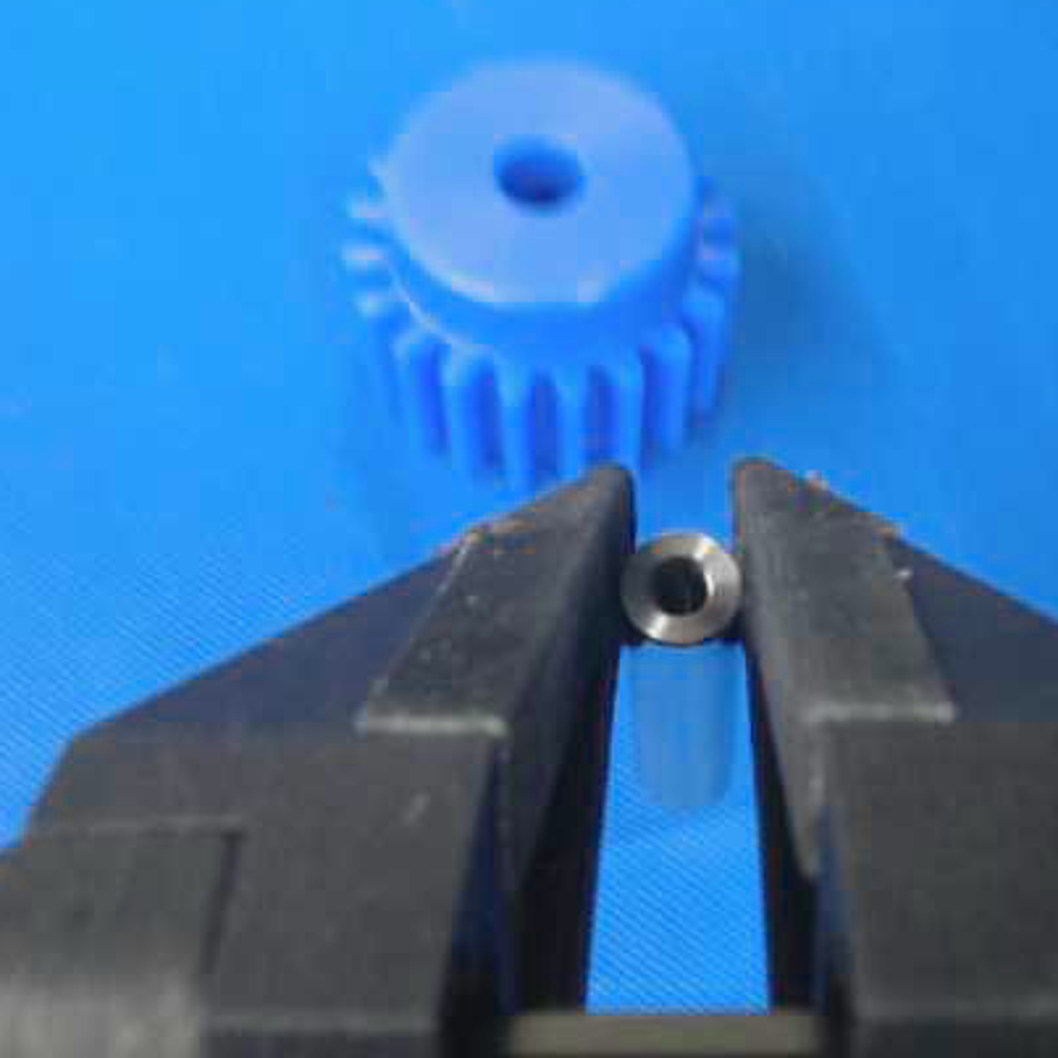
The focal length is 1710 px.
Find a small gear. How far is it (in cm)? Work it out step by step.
Pixel: (542, 255)
Endpoints: (358, 312), (732, 229)
Size in the image = √((732 - 358)² + (312 - 229)²) = 383 px
True size ≈ 6.2 cm
Depth = focal length · true size / size in the image = 1710 · 6.2 / 383 = 27.7 cm
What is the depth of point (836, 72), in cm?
33.7
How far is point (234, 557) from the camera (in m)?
0.275
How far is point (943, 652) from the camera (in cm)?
9.6
